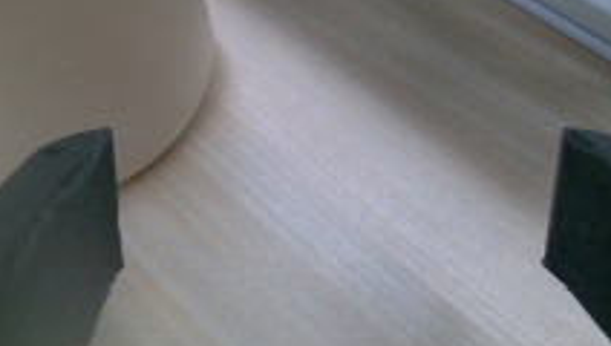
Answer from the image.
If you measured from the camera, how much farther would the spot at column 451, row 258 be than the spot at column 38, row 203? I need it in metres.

0.079 meters

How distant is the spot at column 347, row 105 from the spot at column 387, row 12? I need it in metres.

0.034 meters

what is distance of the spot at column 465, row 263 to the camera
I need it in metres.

0.152 meters

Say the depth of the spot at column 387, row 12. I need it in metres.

0.183 meters

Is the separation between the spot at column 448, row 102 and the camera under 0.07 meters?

no

